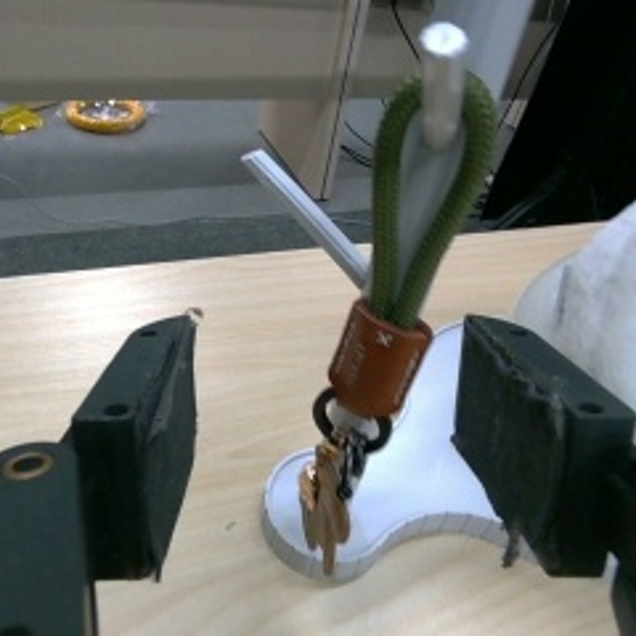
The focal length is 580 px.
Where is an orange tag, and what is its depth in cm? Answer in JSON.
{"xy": [380, 356], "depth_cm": 14.9}
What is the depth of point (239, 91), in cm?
152.6
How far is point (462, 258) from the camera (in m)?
0.461
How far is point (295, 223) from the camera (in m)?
1.717
